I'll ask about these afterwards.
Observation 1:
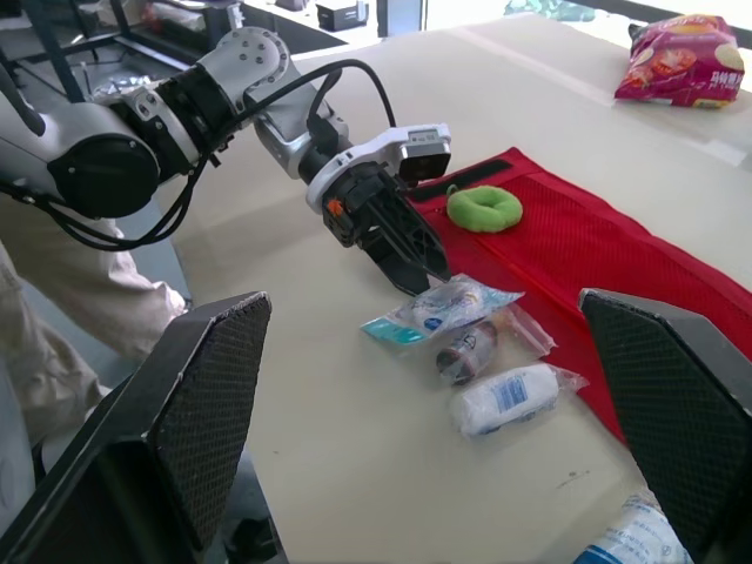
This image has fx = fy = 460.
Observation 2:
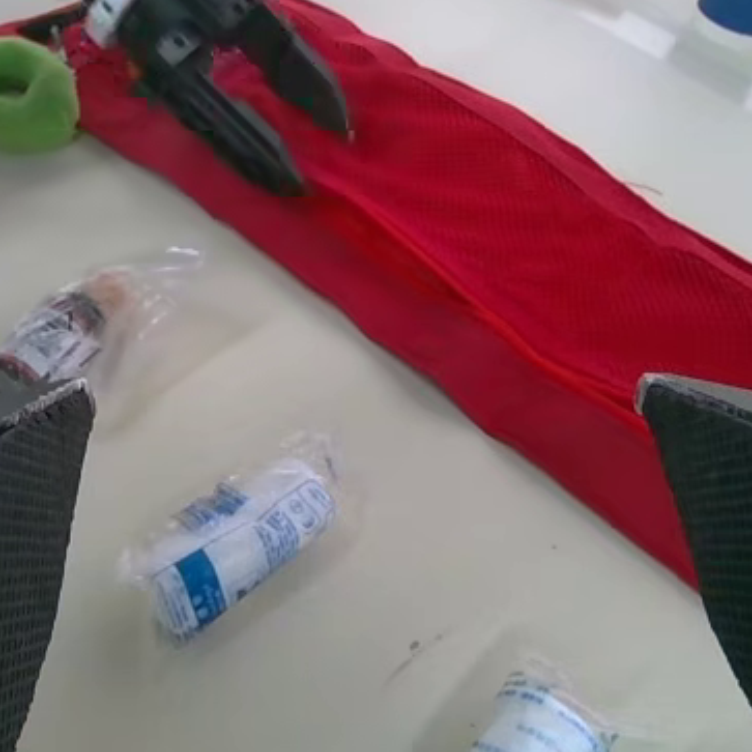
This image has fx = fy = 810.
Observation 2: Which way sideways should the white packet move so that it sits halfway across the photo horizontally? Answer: Right
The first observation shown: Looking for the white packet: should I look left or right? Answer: Right
